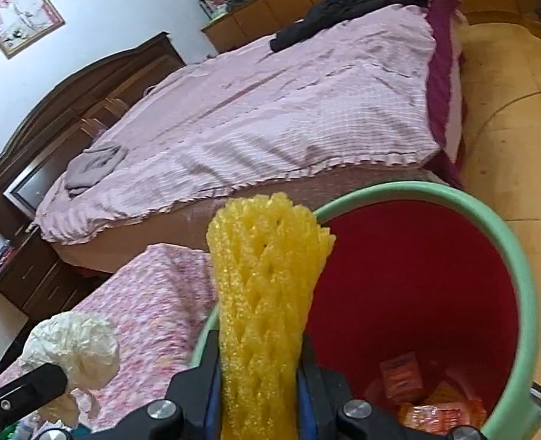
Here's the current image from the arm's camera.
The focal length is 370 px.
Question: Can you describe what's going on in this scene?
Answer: This is a bedroom seen at a tilt, with a wooden bed under a pale pink cover and a tan floor. In front, a yellow foam net sits at the gripper, next to a red tub with a light green rim that has a few wrappers inside. A crumpled whitish object is at the left edge.

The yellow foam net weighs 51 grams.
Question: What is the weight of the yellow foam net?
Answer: 51 grams

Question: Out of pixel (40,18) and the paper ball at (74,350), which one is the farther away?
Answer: Pixel (40,18).

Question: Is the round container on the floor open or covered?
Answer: It is open, with no lid over it.

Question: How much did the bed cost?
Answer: I can't tell the bed's price from a photo.

